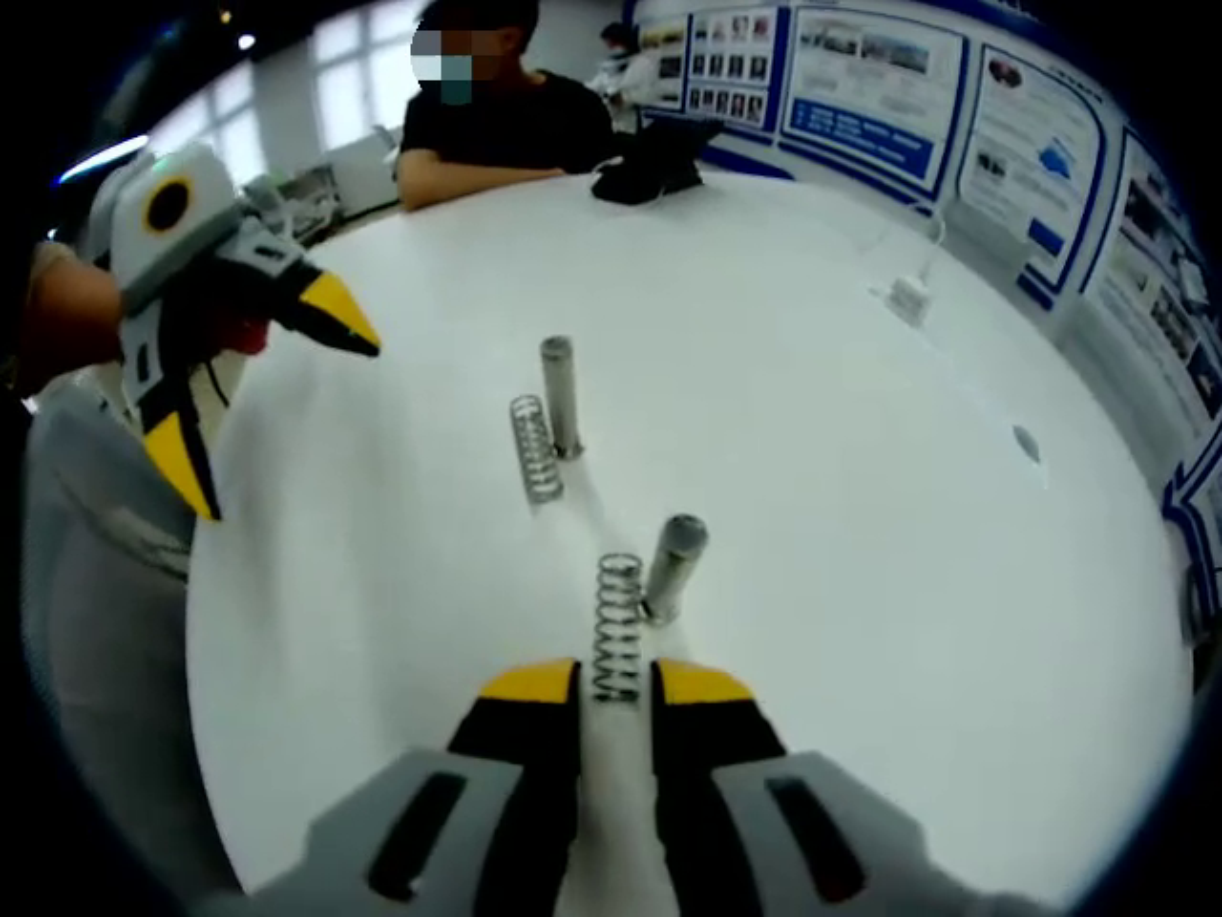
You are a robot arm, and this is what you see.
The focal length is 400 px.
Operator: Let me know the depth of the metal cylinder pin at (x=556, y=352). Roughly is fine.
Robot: Looks like 13 centimeters.
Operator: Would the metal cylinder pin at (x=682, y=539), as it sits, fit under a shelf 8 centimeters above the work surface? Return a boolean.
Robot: true
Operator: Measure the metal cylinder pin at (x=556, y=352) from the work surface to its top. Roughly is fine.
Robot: Its top is 6 centimeters up.
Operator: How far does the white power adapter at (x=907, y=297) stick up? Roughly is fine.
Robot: It stands 4 centimeters high.
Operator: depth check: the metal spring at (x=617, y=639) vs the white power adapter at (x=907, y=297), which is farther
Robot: That would be the white power adapter.
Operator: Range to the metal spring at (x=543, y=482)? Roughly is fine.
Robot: Its depth is about 17 centimeters.
